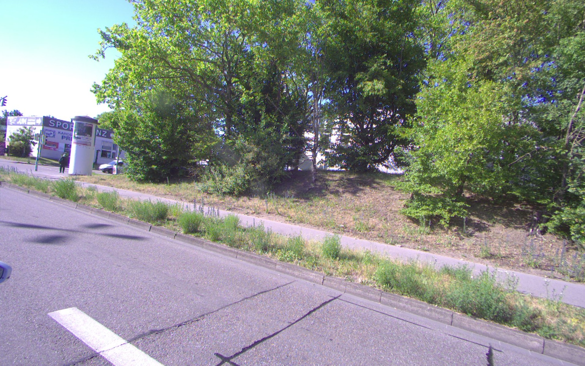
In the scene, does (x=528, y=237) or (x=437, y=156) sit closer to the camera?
(x=528, y=237)

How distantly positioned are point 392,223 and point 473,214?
2699 millimetres

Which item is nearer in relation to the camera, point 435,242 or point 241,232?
point 241,232

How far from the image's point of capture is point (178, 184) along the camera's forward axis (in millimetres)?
16488

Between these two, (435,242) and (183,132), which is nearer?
(435,242)

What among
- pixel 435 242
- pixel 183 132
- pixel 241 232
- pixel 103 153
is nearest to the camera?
pixel 241 232

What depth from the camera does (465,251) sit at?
26.9 ft

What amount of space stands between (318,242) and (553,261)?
5.92 meters

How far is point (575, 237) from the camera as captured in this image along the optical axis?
840cm

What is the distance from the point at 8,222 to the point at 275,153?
10.0m

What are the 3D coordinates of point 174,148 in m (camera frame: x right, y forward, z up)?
(-6.60, 16.66, 2.28)

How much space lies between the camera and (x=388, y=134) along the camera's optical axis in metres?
14.2

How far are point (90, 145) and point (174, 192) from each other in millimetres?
11337

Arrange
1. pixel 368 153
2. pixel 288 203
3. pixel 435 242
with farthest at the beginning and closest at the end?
1. pixel 368 153
2. pixel 288 203
3. pixel 435 242

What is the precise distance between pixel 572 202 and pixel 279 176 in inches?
408

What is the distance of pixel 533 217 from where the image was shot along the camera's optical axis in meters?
8.76

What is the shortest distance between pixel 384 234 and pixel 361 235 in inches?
27.3

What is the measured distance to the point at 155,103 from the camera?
53.4ft

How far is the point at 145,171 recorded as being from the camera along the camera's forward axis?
17054mm

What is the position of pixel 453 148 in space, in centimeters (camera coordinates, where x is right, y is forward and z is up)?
(520, 978, 135)

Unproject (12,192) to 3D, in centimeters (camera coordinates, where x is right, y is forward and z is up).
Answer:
(-1115, 1194, -5)

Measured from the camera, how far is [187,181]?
17.0 meters

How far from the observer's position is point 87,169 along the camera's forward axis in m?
21.2
